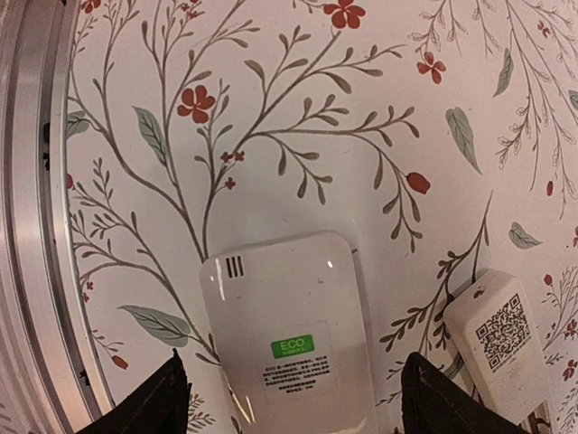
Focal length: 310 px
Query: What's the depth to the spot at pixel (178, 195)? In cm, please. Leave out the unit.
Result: 11.6
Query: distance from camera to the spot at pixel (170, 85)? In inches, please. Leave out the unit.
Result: 4.5
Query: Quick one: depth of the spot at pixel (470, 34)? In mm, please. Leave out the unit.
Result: 118
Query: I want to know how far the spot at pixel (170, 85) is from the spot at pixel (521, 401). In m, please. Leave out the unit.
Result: 0.224
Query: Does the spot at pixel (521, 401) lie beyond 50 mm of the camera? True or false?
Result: true
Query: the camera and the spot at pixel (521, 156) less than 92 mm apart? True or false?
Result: false
